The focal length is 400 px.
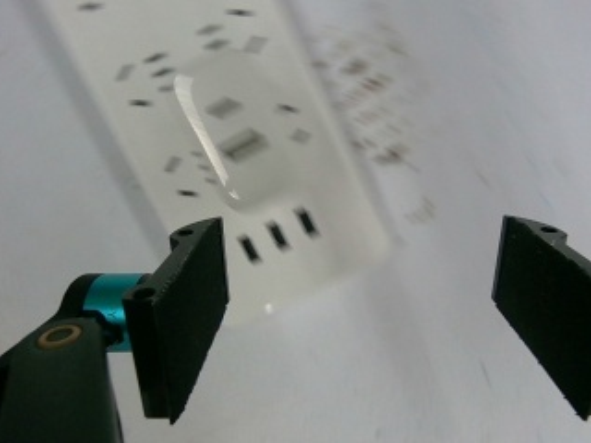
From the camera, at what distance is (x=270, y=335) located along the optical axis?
0.215m

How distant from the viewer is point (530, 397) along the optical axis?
212 millimetres

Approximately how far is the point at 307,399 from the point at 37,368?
0.184 metres

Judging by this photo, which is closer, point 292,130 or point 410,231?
point 292,130

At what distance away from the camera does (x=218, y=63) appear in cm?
16.6

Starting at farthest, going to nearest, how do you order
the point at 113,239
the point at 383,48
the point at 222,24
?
the point at 113,239
the point at 383,48
the point at 222,24

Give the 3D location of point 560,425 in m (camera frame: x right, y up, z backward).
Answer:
(0.147, -0.114, -0.213)

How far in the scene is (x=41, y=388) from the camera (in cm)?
5.5

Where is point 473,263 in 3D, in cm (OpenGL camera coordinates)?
(9.2, -2.1, -20.2)

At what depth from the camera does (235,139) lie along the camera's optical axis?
0.560ft

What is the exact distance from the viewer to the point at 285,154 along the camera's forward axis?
17.0 cm

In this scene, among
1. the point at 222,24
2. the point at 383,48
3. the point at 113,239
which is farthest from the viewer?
the point at 113,239

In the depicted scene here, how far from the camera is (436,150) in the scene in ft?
0.635

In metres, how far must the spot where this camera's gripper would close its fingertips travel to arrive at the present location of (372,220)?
0.063

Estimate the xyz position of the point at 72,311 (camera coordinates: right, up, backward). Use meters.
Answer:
(-0.041, -0.017, -0.077)

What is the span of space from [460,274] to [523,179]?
57mm

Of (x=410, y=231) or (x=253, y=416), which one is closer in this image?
(x=410, y=231)

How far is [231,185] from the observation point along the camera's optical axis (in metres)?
0.174

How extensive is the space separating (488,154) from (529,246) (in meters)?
0.119

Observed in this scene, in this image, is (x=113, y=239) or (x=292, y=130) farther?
(x=113, y=239)

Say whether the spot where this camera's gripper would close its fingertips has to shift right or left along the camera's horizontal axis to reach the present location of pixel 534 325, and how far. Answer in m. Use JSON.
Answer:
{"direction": "right", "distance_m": 0.038}

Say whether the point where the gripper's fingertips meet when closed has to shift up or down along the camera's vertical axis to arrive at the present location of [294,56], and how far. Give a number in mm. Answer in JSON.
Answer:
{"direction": "up", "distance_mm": 74}

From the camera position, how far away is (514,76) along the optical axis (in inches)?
7.31

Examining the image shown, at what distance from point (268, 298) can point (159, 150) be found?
0.260 ft

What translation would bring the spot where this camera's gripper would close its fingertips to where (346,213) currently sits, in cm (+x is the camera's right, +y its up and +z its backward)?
(0.7, 1.0, -6.1)

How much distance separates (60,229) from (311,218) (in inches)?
5.25
